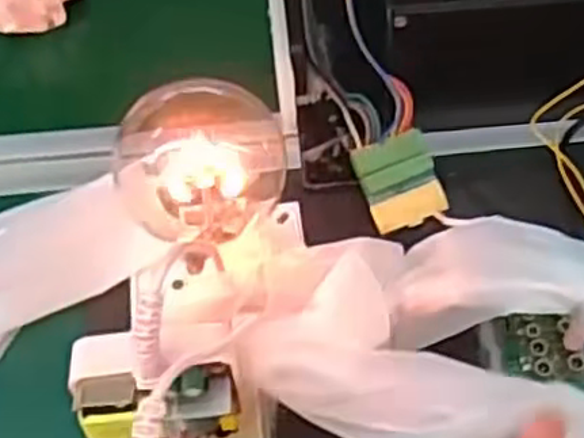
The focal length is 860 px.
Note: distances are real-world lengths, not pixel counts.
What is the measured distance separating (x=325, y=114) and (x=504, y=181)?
0.356ft

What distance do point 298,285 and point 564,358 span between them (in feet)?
0.439

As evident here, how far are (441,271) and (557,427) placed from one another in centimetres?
11.2

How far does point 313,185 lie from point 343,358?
0.528 ft

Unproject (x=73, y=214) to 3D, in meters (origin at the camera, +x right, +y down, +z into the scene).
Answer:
(-0.110, -0.002, 0.463)

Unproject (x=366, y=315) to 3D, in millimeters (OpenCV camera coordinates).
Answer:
(29, 37, 330)

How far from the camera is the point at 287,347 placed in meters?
0.328

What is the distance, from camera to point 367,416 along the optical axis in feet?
1.084

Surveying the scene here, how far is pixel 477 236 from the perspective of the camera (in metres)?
0.384

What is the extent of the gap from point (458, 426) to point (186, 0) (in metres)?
0.597

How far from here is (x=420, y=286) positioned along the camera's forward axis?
381mm

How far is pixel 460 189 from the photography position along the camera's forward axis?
0.473m

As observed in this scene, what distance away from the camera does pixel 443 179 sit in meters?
0.472

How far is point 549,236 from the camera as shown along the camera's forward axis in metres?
0.373

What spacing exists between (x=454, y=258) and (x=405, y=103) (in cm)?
11.0

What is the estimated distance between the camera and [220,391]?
337mm

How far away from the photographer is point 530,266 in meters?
0.367

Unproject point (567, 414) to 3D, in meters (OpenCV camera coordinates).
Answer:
(0.093, 0.066, 0.283)
